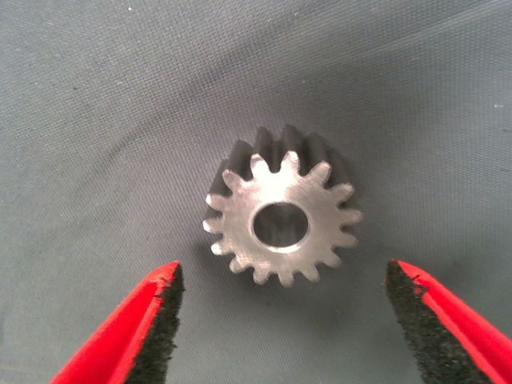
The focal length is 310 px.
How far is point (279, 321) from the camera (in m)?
0.135
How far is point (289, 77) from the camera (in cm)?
8.8
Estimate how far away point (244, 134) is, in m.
0.096
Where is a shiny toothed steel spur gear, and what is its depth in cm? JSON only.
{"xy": [280, 192], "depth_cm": 7.8}
